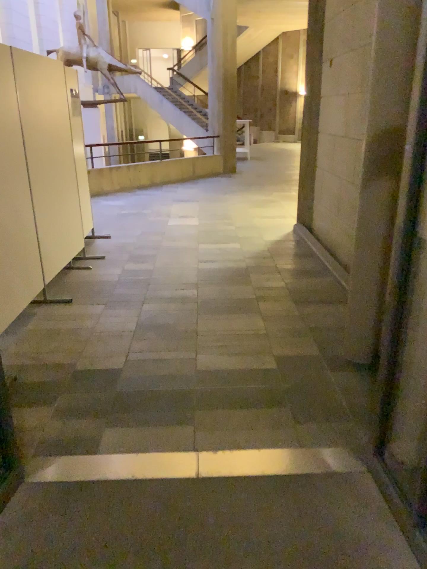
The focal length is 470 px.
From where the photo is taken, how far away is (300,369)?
2.87 meters

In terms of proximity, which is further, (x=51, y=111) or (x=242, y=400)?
(x=51, y=111)

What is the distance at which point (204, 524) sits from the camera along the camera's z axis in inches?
70.9

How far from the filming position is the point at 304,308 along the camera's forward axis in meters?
3.71

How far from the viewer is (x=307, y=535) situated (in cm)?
175

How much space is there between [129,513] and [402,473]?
1143 mm

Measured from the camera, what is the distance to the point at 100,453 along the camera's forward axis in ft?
7.15

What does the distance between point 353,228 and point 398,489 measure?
1391 millimetres

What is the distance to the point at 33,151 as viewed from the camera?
12.1ft

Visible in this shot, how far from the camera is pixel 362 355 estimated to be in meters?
2.91

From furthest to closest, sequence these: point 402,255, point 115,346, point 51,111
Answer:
point 51,111 → point 115,346 → point 402,255

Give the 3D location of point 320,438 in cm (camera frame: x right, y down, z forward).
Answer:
(51, 76, 225)

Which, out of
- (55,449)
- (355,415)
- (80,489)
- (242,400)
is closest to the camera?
(80,489)

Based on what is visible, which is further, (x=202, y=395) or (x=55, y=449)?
(x=202, y=395)

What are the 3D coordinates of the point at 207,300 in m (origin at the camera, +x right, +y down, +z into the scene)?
(-0.05, 0.18, 3.92)

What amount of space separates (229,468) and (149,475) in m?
0.35

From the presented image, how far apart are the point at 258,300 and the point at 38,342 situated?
1.73 m

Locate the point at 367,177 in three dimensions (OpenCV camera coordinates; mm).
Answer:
(847, -551, 2590)

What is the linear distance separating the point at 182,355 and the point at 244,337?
48cm

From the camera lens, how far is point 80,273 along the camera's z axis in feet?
15.0

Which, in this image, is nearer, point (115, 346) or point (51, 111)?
point (115, 346)

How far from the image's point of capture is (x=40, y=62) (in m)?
3.81

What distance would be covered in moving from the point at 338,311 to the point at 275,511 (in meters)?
2.05
